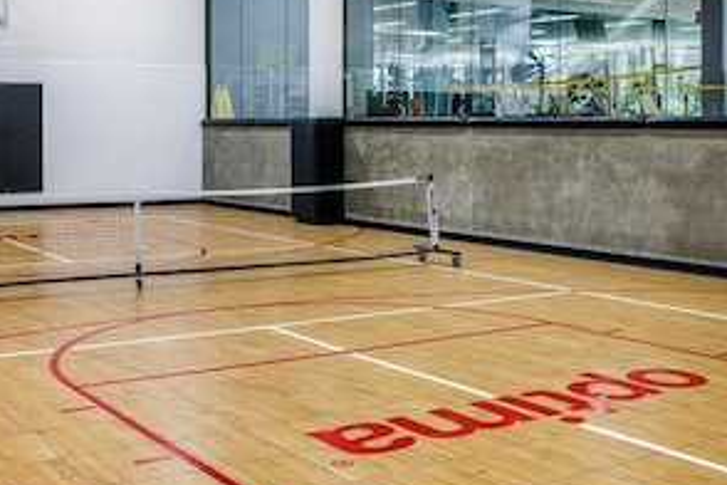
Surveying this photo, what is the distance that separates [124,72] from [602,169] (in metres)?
9.57

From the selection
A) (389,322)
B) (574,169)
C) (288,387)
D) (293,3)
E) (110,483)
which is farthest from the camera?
(293,3)

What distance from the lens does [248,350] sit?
659 cm

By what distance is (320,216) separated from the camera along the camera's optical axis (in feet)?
47.2

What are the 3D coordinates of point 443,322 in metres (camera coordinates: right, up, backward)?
(0.58, -0.57, -7.53)

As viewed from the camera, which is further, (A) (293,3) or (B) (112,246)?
(A) (293,3)

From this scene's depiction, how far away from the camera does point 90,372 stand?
600cm

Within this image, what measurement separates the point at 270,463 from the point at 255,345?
2.36 metres

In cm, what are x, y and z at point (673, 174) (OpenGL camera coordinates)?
(300, 67, -1004)

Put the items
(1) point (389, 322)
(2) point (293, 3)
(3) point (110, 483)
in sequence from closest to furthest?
1. (3) point (110, 483)
2. (1) point (389, 322)
3. (2) point (293, 3)

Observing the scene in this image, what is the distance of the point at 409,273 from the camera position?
9.99 meters

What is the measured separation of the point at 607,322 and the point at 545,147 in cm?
417

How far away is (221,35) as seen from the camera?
17844 millimetres

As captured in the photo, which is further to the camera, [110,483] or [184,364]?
[184,364]

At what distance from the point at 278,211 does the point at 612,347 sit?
9946mm

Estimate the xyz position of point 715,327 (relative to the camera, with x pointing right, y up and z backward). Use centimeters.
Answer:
(247, -58, -739)

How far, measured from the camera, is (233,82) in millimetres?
17627

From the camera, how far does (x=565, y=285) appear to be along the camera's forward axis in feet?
30.4

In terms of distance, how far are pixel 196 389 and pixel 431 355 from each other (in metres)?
1.58

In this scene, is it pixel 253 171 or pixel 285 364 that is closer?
pixel 285 364

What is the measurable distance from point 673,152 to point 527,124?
1987 millimetres

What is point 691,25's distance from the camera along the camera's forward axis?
33.6 ft

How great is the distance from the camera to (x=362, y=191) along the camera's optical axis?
46.8 ft
